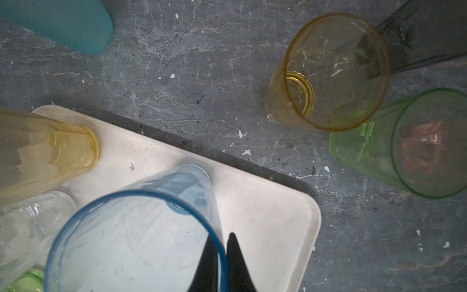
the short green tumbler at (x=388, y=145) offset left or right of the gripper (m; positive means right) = +0.130
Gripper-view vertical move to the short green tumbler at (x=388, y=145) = up
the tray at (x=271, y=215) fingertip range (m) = 0.143
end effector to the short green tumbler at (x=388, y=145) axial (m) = 0.056
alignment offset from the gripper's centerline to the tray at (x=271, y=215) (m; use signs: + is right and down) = (+0.061, +0.087)
